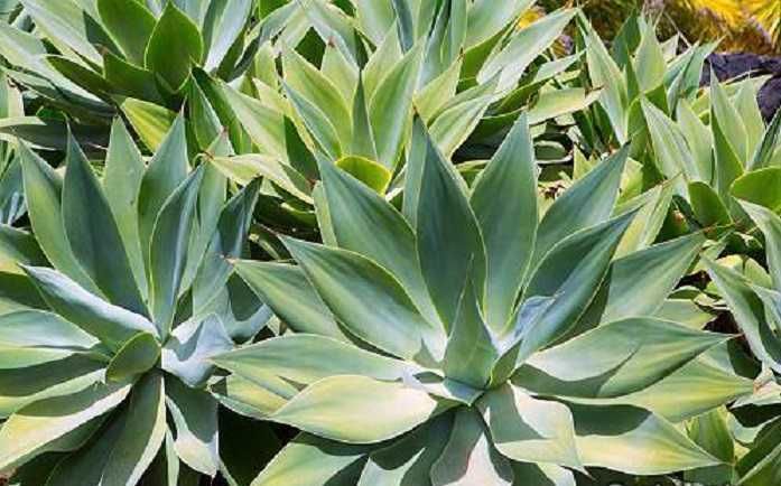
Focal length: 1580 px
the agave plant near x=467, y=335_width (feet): 3
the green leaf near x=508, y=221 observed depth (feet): 9
